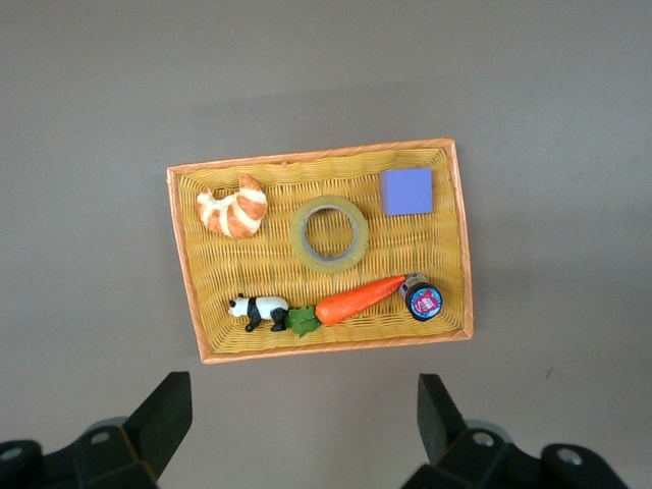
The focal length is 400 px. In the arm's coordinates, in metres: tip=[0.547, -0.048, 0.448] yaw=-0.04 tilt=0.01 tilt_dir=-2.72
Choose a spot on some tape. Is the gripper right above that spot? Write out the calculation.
Tape: pixel (322, 264)
Going straight down, the gripper lands at: (325, 265)
Gap right in the picture ≈ -0.003 m
Gap up in the picture ≈ 0.001 m
Picture right, in the arm's axes = (cos(yaw), sin(yaw)) = (cos(-0.04), sin(-0.04)) = (0.999, -0.040)
Picture up, in the arm's axes = (-sin(yaw), cos(yaw)) = (0.040, 0.999)
Move = gap right · picture right + gap up · picture up = -0.003 · (0.999, -0.040) + 0.001 · (0.040, 0.999) = (-0.003, 0.001) m
New position = tip + move = (0.547, -0.048) + (-0.003, 0.001) = (0.544, -0.047) m
Length of the move = √((-0.003)² + 0.001²) = 0.003 m
Lined up (within 0.02 m)? 0.003 < 0.02, so yes
